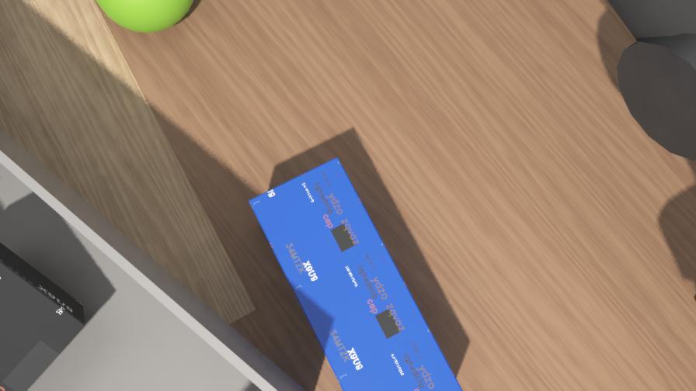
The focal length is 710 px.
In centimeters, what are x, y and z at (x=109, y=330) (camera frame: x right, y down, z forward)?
(-17.6, 10.0, 52.4)

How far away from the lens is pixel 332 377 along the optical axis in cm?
52.2

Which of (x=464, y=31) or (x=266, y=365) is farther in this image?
(x=464, y=31)

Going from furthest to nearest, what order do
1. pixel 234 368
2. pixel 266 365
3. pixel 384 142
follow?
pixel 384 142, pixel 234 368, pixel 266 365

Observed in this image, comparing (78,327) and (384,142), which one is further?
(384,142)

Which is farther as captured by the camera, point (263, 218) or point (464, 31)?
point (464, 31)

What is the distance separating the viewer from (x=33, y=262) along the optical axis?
1.754 ft

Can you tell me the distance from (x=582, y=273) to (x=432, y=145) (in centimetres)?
15.2

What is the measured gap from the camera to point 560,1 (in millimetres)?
596

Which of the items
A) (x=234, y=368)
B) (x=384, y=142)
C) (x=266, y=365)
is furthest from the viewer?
(x=384, y=142)

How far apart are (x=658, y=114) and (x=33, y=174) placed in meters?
0.381

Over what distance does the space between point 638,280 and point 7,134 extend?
499 millimetres

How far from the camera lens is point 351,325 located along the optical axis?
0.455 m

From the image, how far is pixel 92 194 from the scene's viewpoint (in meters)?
0.551

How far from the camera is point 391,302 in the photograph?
459 mm

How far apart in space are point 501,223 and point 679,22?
0.201 metres

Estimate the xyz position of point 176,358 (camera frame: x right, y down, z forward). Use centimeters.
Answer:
(-12.6, 12.0, 52.0)

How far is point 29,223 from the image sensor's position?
54.1 centimetres

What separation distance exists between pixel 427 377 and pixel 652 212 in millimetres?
239

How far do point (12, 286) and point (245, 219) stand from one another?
0.559ft

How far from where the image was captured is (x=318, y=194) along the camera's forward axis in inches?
18.71

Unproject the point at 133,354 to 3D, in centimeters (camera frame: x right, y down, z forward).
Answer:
(-15.8, 11.7, 52.0)

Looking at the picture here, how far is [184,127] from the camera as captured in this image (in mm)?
565
